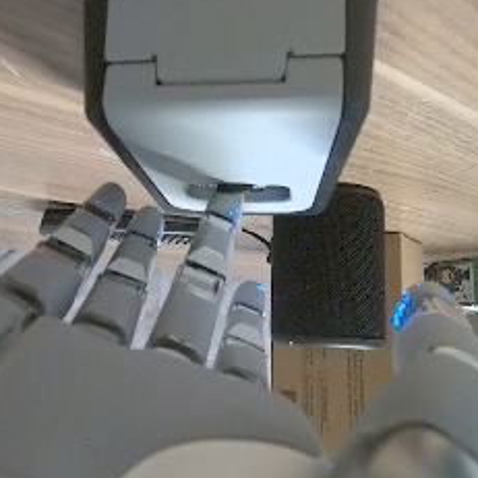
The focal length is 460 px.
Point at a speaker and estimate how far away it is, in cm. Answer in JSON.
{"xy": [330, 243], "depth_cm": 30.9}
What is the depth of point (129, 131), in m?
0.14
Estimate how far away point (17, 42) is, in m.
0.17
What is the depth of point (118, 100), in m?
0.13
